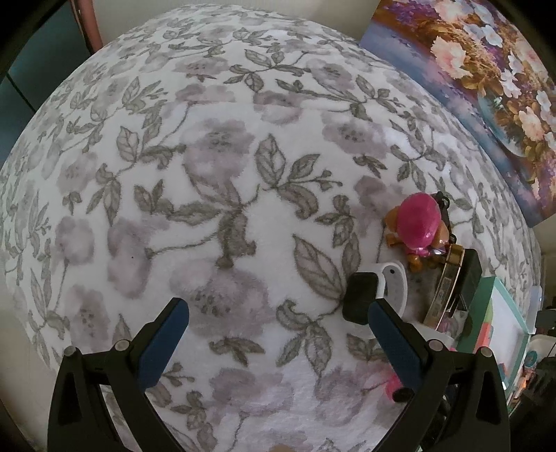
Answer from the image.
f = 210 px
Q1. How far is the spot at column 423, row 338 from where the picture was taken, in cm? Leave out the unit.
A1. 6.8

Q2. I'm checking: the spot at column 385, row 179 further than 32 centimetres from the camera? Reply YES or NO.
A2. NO

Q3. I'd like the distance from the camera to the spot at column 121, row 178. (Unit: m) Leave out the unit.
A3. 0.147

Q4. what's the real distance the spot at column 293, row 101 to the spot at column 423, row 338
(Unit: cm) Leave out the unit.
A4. 22.1

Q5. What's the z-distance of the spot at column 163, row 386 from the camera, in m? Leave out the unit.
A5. 0.118

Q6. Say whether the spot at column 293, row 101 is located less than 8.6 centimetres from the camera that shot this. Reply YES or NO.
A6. NO

